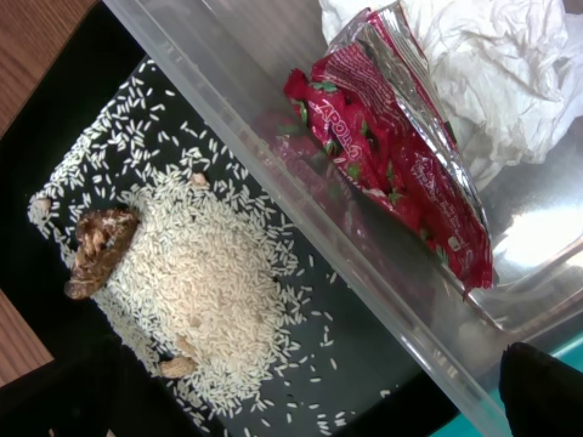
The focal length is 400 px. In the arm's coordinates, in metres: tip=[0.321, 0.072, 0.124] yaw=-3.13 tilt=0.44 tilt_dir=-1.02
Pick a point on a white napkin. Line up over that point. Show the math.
White napkin: pixel (522, 56)
Where the gripper would land: (367, 263)
Gap right in the image ≈ 0.065 m
Gap up in the image ≈ 0.095 m
Image right, in the arm's axes = (cos(yaw), sin(yaw)) = (cos(-3.13), sin(-3.13)) = (-1.000, -0.012)
Image up, in the arm's axes = (-sin(yaw), cos(yaw)) = (0.012, -1.000)
Move = gap right × image right + gap up × image up = 0.065 × (-1.000, -0.012) + 0.095 × (0.012, -1.000) = (-0.064, -0.096) m
Goal = tip + move = (0.321, 0.072) + (-0.064, -0.096) = (0.257, -0.024) m
Length of the move = √((-0.064)² + (-0.096)²) = 0.115 m
Lined up before moving (within 0.02 m)? 0.115 ≥ 0.02, so no
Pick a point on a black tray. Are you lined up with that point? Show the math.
Black tray: pixel (101, 55)
Where the gripper would land: (367, 263)
Gap right in the image ≈ -0.152 m
Gap up in the image ≈ 0.115 m
Image right, in the arm's axes = (cos(yaw), sin(yaw)) = (cos(-3.13), sin(-3.13)) = (-1.000, -0.012)
Image up, in the arm's axes = (-sin(yaw), cos(yaw)) = (0.012, -1.000)
Move = gap right × image right + gap up × image up = -0.152 × (-1.000, -0.012) + 0.115 × (0.012, -1.000) = (0.153, -0.113) m
Goal = tip + move = (0.321, 0.072) + (0.153, -0.113) = (0.474, -0.041) m
Length of the move = √(0.153² + (-0.113)²) = 0.190 m
Lined up (within 0.02 m)? 0.190 ≥ 0.02, so no
